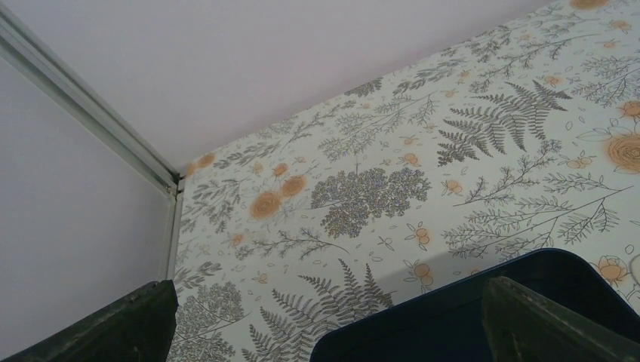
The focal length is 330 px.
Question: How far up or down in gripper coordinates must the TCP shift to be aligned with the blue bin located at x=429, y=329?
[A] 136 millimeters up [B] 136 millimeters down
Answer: B

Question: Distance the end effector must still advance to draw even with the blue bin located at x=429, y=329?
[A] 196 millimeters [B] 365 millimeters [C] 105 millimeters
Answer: C

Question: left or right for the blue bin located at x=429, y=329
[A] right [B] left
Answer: A

